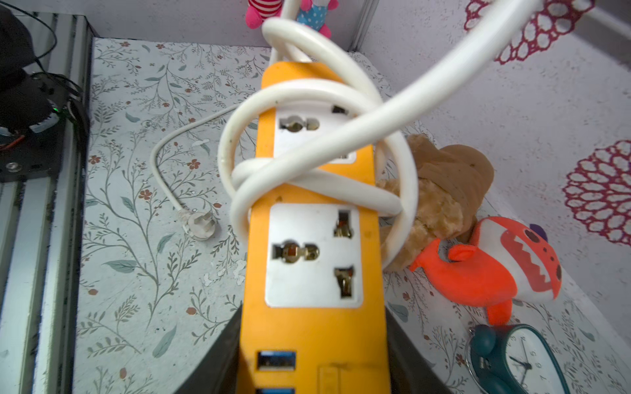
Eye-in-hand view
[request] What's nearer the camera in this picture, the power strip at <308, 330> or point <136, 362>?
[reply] the power strip at <308, 330>
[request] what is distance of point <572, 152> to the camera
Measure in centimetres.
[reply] approximately 40.6 centimetres
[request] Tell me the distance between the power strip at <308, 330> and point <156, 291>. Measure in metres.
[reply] approximately 0.269 metres
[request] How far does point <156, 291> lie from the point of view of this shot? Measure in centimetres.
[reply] approximately 25.8 centimetres
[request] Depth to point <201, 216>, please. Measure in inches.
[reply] approximately 11.2 inches
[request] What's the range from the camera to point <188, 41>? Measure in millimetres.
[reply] approximately 593 millimetres
